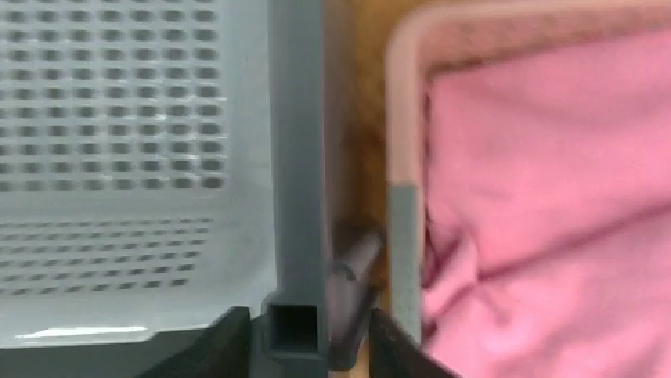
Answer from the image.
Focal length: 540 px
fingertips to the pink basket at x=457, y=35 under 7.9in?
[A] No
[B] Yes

B

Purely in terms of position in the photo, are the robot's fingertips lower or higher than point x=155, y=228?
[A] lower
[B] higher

A

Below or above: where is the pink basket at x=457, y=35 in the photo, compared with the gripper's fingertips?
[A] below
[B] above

B

